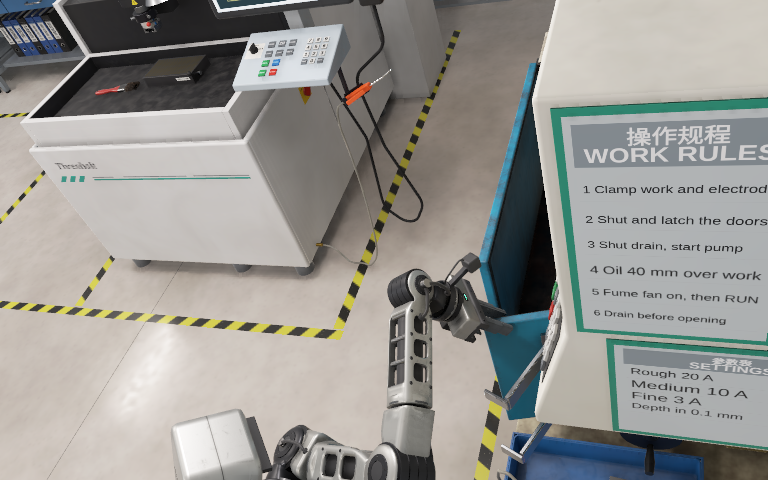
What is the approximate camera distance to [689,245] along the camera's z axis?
613 mm

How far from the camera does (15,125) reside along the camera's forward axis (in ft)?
17.261

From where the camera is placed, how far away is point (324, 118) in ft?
10.528

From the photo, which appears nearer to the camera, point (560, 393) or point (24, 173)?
point (560, 393)

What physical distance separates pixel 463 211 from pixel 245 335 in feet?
3.813

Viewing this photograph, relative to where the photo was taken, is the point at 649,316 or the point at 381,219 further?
the point at 381,219

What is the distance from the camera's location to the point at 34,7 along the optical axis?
16.105ft

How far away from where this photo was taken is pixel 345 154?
11.239 ft

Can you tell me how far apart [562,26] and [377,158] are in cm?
312.9

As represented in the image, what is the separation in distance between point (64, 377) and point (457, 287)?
264.8 cm

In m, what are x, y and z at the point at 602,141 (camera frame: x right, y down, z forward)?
(0.178, -0.080, 0.557)

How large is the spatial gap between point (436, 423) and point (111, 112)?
1885 mm

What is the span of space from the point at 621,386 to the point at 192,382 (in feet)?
8.072

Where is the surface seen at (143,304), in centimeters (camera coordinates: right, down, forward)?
(-119.6, 32.1, 339.9)

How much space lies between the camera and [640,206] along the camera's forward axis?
596 mm

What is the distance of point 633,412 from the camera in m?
0.837

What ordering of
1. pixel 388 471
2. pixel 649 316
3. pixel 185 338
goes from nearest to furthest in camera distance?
pixel 649 316, pixel 388 471, pixel 185 338

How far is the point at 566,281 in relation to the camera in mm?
699

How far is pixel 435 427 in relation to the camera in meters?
2.491

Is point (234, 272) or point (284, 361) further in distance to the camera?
point (234, 272)

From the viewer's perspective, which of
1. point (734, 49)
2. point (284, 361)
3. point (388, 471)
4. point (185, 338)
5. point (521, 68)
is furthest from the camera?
point (521, 68)

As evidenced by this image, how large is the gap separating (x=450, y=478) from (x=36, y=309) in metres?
2.454

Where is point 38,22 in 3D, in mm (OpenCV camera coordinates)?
(-2703, -1701, 5346)
